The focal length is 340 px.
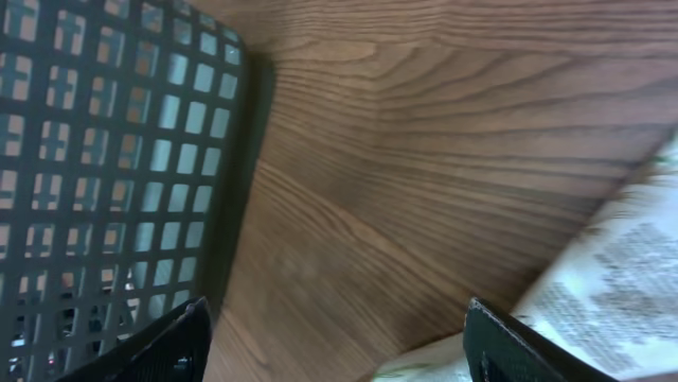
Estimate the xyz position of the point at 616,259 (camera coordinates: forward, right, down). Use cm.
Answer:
(10.8, 8.9, 2.2)

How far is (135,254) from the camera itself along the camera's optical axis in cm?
29.0

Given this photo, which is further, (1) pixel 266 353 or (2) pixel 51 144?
(1) pixel 266 353

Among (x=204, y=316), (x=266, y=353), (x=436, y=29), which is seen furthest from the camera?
(x=266, y=353)

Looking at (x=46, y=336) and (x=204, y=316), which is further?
(x=46, y=336)

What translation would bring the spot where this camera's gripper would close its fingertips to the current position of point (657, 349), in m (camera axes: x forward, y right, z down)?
(0.009, 0.098, 0.014)

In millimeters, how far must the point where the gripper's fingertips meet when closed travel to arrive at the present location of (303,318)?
199

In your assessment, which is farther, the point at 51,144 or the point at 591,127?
the point at 51,144

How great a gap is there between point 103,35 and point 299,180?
0.171m

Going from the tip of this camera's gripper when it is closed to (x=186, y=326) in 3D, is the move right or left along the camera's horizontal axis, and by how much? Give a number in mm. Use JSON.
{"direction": "left", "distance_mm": 35}

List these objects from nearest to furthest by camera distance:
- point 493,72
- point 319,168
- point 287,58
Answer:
point 493,72, point 319,168, point 287,58

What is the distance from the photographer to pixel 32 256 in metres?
0.235

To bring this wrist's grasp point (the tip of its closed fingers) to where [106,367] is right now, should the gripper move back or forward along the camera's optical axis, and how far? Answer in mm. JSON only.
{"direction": "back", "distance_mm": 36}

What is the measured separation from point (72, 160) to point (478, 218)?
0.264 m

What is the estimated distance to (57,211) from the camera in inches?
9.36

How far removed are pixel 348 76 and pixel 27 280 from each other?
27.4cm

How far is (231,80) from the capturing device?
0.309 meters

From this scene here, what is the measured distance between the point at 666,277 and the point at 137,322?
1.195ft

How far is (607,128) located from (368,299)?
0.535 feet

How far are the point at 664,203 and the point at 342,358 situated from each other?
0.672ft

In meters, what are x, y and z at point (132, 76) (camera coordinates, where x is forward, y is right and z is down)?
(0.241, -0.143, -0.079)

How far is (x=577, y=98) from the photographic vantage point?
0.156 m

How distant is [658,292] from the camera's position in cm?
10.2

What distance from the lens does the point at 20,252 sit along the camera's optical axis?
0.230 meters

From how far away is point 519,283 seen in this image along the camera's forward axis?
6.53 inches

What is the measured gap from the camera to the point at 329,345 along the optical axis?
25.4 cm

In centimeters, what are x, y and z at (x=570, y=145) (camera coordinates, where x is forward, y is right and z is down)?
(15.6, 10.8, -2.0)
